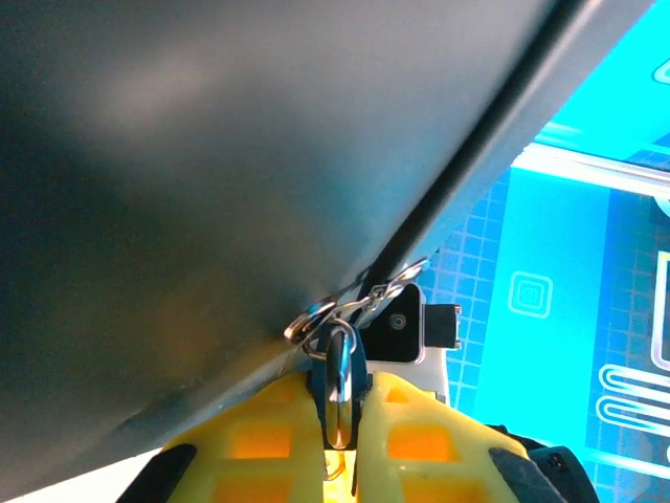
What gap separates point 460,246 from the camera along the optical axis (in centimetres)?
74.3

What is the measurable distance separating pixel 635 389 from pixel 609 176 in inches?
14.99

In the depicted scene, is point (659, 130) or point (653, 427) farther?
point (653, 427)

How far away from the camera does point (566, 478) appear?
21.5 cm

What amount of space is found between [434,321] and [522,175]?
0.656 metres

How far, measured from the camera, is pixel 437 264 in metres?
0.736

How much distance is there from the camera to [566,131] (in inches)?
27.39

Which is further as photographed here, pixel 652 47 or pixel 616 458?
pixel 616 458

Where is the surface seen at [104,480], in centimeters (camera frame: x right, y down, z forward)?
(-15.2, 15.1, 26.5)

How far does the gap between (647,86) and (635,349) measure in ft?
1.440

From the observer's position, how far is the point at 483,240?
74.5cm

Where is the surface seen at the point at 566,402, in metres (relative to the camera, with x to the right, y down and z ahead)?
(0.398, 0.260, 0.692)

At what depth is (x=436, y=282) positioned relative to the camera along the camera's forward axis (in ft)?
2.396

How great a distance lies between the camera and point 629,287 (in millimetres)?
730

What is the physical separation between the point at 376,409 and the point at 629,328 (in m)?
0.832

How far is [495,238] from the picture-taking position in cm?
74.6

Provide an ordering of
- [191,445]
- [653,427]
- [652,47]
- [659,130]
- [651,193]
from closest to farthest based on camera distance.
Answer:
[191,445] → [652,47] → [659,130] → [653,427] → [651,193]
